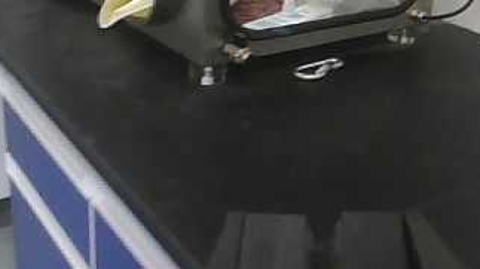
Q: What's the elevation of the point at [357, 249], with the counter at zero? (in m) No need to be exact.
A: around 0.31 m
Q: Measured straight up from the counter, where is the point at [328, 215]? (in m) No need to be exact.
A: around 0.00 m
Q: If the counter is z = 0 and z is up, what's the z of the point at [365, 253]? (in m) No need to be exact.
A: around 0.31 m
